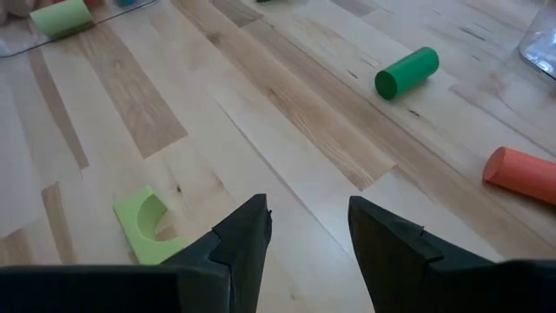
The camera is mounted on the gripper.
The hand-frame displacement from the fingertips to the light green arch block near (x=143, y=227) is 11.1 cm left, 6.2 cm down and 7.5 cm forward.
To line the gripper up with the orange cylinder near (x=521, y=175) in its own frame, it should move 16.8 cm right and 3.0 cm down.
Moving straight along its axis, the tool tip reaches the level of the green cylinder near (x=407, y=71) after 18.6 cm.
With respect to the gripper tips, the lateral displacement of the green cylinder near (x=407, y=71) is 10.9 cm right.
